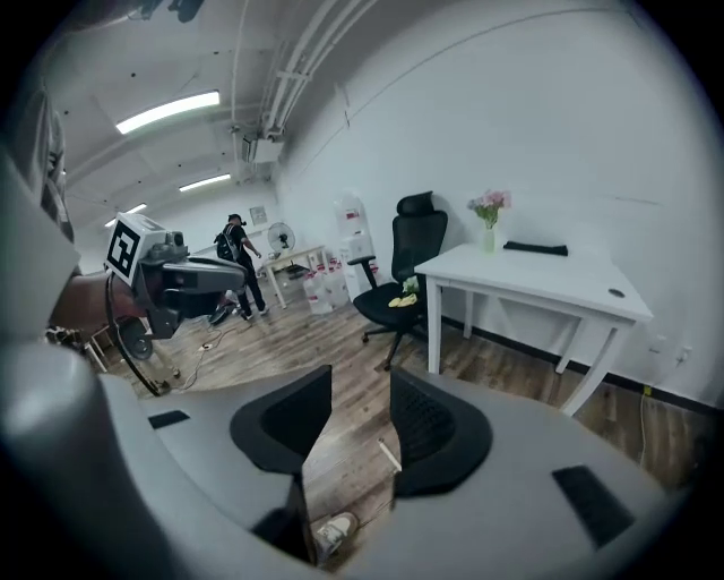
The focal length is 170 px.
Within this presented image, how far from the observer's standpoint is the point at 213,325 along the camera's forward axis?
7.959 ft

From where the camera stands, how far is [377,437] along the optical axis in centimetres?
72.4

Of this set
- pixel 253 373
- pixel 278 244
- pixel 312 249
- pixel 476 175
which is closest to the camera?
pixel 476 175

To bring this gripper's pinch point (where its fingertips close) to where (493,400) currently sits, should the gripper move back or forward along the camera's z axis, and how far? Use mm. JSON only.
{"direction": "back", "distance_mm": 51}

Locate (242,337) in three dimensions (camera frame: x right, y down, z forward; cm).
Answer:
(-158.3, 66.8, 195.2)

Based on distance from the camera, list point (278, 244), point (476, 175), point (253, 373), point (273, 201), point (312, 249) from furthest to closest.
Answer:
point (273, 201), point (278, 244), point (312, 249), point (253, 373), point (476, 175)

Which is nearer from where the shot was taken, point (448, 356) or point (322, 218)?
point (448, 356)

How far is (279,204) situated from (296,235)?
57.08 inches

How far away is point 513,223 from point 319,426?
121.9 centimetres

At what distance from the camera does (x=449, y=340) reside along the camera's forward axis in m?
1.29

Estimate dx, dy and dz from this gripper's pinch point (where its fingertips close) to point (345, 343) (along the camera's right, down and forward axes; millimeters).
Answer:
(-148, 477, 1430)

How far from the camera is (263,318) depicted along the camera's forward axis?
2371 mm

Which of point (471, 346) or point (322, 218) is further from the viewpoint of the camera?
point (322, 218)

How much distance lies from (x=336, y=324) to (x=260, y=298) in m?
1.52

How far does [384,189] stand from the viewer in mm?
1478

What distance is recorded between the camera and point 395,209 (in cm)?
146.7

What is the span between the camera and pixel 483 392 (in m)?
0.06

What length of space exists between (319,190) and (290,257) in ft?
3.79

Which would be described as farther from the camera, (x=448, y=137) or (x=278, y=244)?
(x=278, y=244)

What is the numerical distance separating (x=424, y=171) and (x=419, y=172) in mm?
52

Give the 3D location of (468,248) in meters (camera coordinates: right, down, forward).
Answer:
(0.651, -0.231, 0.936)

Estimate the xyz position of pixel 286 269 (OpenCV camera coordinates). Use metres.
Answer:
(-2.463, -0.571, 5.307)

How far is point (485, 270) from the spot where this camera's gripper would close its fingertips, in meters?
0.70

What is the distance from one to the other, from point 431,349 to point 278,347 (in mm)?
1501

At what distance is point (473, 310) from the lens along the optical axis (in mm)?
1202

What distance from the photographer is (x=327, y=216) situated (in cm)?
256.9

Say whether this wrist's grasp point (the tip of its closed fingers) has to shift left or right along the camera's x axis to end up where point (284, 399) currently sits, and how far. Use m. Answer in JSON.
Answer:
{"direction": "left", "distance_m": 0.021}
